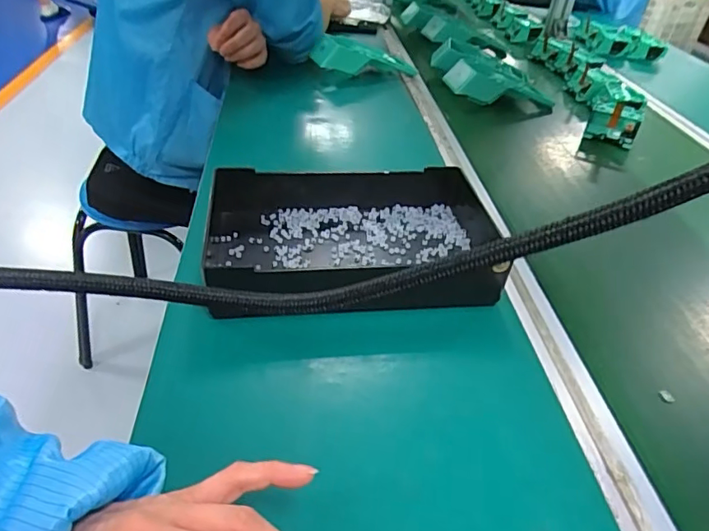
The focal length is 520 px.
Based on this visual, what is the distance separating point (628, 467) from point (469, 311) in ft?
0.554

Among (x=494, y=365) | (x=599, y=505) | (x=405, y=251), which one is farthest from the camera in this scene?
(x=405, y=251)

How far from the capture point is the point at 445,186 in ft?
1.840

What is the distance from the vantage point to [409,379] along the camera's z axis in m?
0.395

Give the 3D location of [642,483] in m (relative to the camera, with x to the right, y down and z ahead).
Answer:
(0.192, 0.145, 0.345)

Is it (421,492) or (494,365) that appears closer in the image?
(421,492)

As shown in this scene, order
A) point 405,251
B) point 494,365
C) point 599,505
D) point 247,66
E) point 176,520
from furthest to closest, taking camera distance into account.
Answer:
point 247,66 > point 405,251 > point 494,365 > point 599,505 > point 176,520

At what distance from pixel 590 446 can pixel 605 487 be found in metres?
0.029

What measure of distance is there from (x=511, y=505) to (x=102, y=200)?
947 mm

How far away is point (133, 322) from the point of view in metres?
1.406

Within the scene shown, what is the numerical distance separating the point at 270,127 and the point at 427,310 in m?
0.521

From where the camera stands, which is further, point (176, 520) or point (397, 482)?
point (397, 482)

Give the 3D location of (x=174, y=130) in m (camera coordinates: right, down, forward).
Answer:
(-0.301, -0.227, 0.870)

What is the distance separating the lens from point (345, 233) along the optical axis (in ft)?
1.726

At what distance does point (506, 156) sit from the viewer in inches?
36.62

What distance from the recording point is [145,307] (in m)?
1.417

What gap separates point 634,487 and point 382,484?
0.548ft

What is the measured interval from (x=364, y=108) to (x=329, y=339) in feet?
1.807

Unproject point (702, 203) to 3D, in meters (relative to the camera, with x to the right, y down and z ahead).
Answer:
(0.479, -0.085, 0.714)

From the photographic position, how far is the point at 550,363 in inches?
16.53

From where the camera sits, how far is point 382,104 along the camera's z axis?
85.8cm

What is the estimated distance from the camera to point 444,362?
413 mm

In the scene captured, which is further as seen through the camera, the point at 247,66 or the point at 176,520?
the point at 247,66
